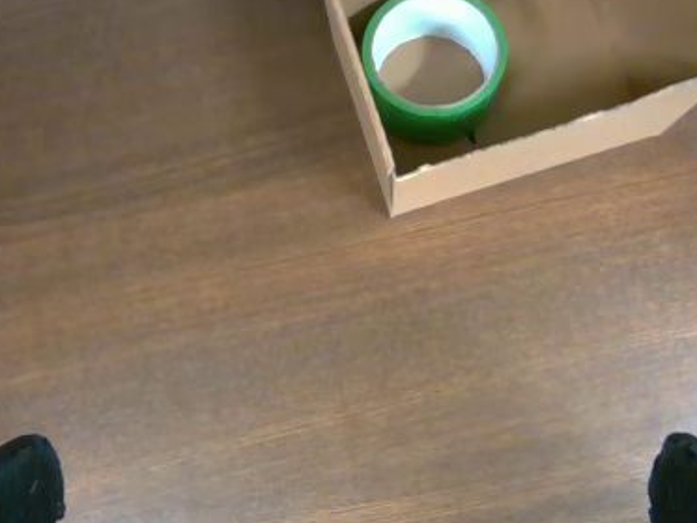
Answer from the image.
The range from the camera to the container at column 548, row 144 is 34.2 cm.
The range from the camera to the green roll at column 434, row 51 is 42.8 cm.
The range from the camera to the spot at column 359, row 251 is 41.0 cm.
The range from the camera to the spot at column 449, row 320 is 39.7 cm.
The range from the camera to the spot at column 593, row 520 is 36.9 cm.
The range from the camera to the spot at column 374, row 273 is 40.6 cm.
